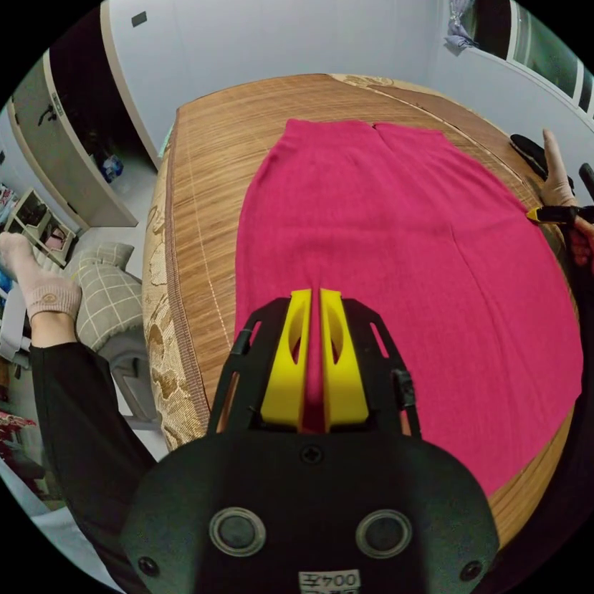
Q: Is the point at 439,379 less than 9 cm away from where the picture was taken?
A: No.
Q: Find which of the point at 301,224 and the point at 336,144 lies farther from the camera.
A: The point at 336,144.
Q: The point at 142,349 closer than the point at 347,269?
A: No.
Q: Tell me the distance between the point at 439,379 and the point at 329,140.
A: Around 50.5 cm.
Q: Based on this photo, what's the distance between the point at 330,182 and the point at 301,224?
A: Around 11.8 cm.
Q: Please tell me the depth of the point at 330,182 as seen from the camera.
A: Around 32.3 cm.
